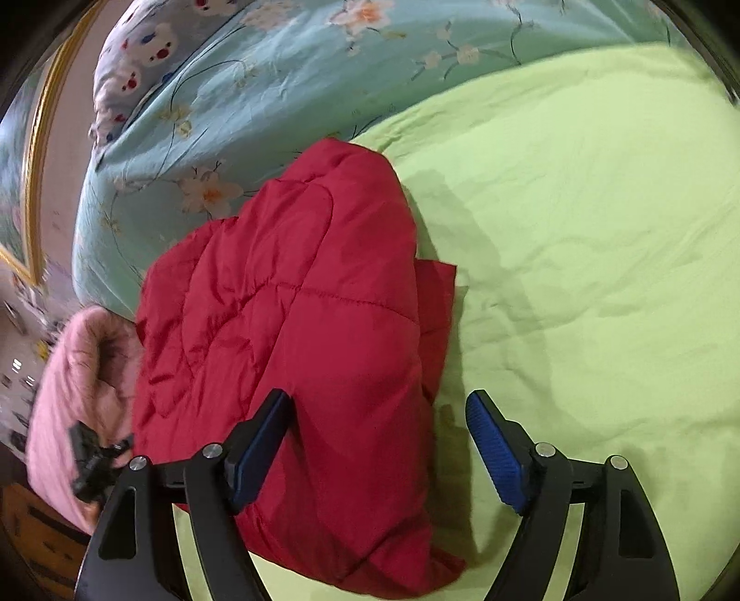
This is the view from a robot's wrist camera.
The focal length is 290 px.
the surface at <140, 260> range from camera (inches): 16.6
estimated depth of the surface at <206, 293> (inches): 8.2
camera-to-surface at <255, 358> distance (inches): 5.7
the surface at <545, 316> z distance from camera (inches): 5.4
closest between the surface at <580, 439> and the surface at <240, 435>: surface at <240, 435>
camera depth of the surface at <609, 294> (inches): 4.5
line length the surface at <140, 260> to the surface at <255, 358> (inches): 20.1
